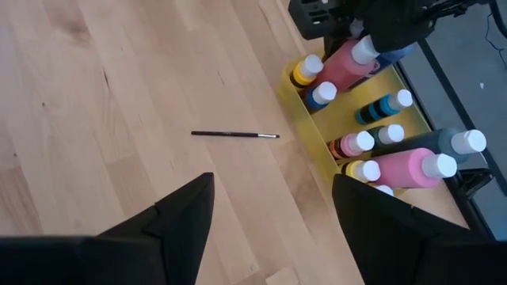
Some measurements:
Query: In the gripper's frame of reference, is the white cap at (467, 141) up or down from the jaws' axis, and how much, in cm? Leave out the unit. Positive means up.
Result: -5
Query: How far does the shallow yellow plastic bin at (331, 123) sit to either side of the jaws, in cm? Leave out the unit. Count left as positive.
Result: -13
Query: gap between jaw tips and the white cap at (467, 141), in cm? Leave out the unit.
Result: 32
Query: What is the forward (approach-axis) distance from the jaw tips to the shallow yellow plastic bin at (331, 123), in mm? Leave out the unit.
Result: 341
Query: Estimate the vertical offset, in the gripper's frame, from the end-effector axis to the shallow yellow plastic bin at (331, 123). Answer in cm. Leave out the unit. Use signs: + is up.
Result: -7
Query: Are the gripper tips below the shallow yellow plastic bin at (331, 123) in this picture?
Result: yes
